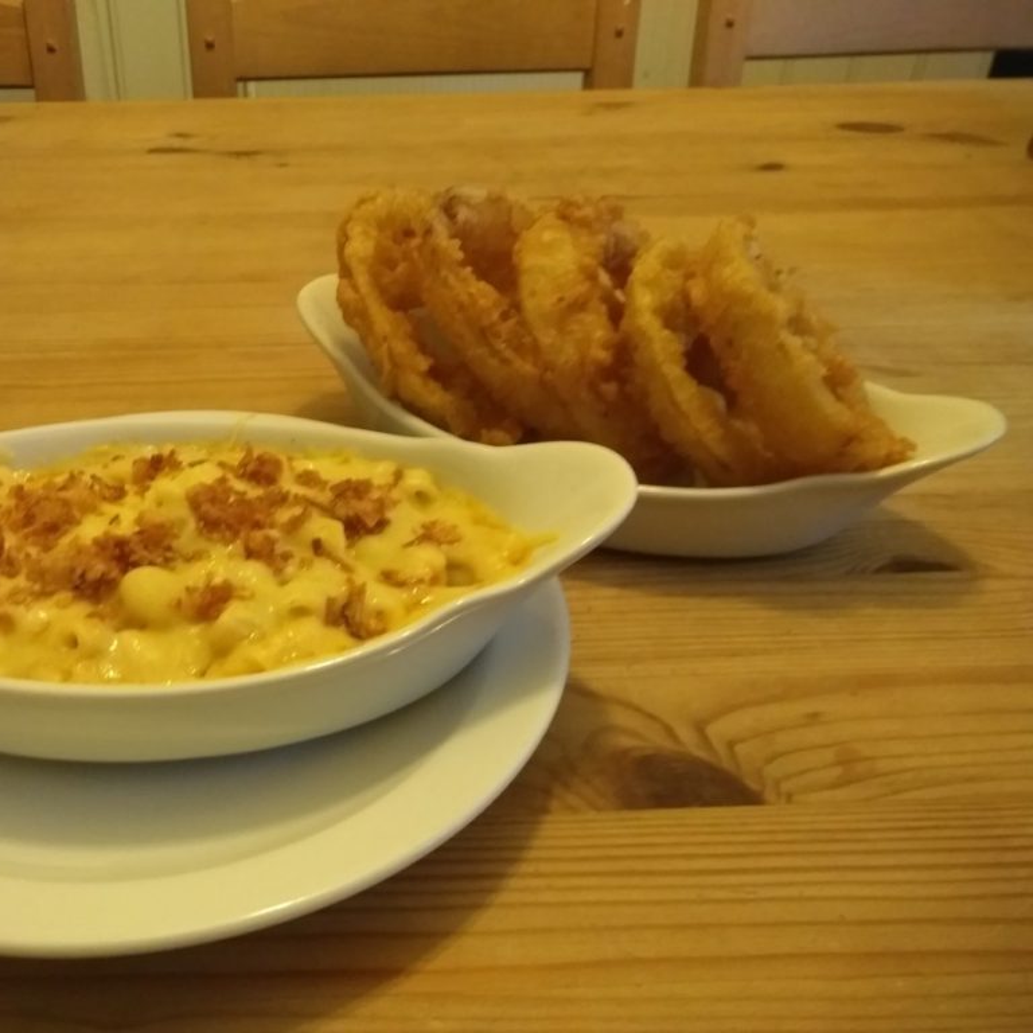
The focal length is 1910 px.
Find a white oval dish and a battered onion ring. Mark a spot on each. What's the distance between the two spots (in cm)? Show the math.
White oval dish: at (705, 507), depth ≈ 58.6 cm
Battered onion ring: at (587, 328), depth ≈ 60.5 cm
Difference across the image ≈ 6.6 cm
Depth difference = 60.5 − 58.6 = 1.9 cm
Distance = √(difference across the image² + depth difference²) = √(6.6² + 1.9²) = 6.9 cm
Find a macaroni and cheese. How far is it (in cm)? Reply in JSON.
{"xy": [152, 560], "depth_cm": 51.5}
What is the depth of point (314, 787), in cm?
48.6
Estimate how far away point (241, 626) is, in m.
0.491
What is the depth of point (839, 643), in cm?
57.2
